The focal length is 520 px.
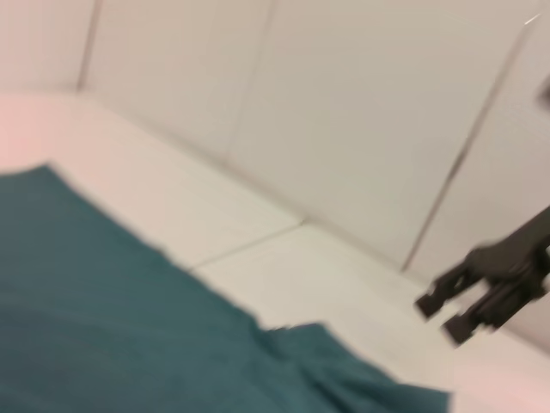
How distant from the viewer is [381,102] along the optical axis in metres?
0.80

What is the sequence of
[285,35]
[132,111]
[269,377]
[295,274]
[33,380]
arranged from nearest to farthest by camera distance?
[33,380] < [269,377] < [295,274] < [285,35] < [132,111]

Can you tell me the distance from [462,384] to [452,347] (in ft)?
0.24

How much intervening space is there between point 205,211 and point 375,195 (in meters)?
0.27

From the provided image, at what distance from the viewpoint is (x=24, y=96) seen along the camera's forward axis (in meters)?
1.00

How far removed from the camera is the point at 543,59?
26.58 inches

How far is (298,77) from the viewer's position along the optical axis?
34.42 inches

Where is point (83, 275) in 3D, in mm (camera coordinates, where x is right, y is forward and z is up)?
(-194, 553, -69)

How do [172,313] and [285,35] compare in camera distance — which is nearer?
[172,313]

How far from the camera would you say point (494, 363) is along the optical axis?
67.3 centimetres

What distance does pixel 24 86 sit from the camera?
3.338 ft

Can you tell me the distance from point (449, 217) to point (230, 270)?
343 mm

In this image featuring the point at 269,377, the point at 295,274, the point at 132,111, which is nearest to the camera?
the point at 269,377

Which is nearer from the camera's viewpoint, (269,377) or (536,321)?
(269,377)

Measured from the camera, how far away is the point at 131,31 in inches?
40.92

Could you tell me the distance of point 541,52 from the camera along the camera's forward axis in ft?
2.21

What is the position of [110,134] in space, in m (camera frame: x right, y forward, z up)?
(-0.294, 0.975, 0.139)

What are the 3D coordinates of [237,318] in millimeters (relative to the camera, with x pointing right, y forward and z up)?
(-34, 565, -118)

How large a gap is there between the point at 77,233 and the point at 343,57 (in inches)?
18.83

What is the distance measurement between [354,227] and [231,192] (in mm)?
220

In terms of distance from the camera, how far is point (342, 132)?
850 mm

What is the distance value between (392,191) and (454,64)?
0.669 feet
